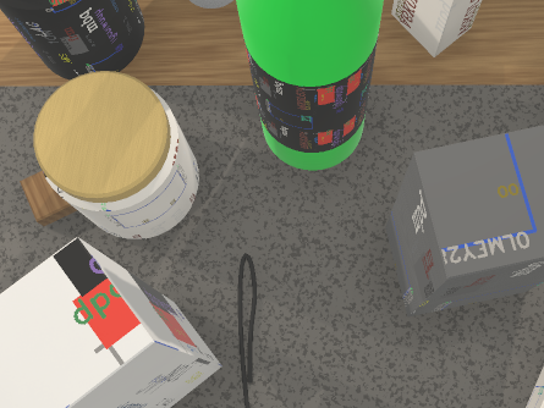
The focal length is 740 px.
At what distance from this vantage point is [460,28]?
54.9cm

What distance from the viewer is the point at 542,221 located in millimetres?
357

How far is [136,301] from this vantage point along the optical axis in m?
0.342

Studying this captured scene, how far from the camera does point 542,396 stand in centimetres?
46.8

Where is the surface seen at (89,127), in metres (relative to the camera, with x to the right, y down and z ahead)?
(-0.110, -0.046, 0.450)

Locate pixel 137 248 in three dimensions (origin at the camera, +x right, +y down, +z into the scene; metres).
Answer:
(-0.098, 0.033, 0.540)

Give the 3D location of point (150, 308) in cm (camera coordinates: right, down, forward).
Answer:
(-6.1, 5.3, 37.4)

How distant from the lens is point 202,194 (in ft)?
1.795

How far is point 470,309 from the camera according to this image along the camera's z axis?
513mm

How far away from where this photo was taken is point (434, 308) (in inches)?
19.31

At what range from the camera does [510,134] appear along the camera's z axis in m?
0.370

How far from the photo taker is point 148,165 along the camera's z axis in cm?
44.2
